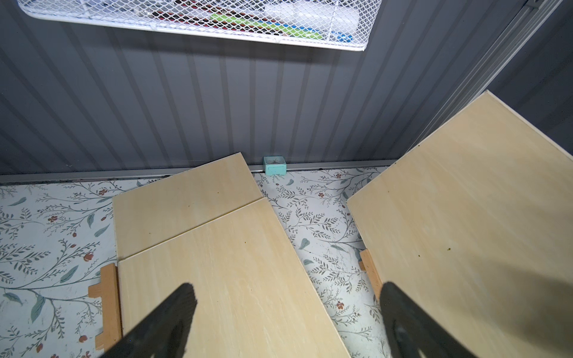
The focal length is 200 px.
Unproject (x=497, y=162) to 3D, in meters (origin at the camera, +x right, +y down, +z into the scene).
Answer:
(0.297, -0.021, 0.282)

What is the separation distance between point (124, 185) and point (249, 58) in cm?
40.9

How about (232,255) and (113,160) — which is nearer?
(232,255)

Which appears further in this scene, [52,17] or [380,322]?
[380,322]

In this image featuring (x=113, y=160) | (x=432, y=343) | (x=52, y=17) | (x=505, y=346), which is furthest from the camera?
(x=113, y=160)

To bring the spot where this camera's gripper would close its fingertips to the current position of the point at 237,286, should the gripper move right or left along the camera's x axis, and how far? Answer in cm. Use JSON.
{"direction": "left", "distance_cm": 8.6}

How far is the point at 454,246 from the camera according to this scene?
12.03 inches

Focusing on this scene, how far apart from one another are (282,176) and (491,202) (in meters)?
0.41

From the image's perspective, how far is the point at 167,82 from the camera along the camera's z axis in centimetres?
39.0

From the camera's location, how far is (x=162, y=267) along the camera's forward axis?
35.9 centimetres

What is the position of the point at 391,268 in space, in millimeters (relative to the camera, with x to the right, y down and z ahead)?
(198, 159, 378)

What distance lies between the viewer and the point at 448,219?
0.32 m

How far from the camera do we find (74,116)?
41.0cm

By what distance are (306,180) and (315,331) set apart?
1.096 ft

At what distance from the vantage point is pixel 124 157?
510 mm

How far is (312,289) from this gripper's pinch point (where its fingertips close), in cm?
30.2

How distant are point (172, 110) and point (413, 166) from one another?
500mm

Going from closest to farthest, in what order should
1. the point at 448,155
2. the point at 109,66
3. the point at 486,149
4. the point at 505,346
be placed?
1. the point at 505,346
2. the point at 486,149
3. the point at 448,155
4. the point at 109,66

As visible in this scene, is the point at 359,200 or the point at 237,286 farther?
the point at 359,200

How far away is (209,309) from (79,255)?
29.1 cm

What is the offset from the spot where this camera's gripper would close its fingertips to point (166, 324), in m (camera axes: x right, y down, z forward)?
(-0.044, -0.001, -0.022)

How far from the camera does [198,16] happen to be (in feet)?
0.79

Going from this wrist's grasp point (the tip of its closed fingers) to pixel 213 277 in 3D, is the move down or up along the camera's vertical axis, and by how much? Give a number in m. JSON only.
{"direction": "down", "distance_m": 0.115}

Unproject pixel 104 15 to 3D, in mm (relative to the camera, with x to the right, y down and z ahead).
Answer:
(-193, -162, 212)

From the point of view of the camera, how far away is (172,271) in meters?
0.36

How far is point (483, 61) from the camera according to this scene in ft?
1.51

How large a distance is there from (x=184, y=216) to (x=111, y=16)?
1.032ft
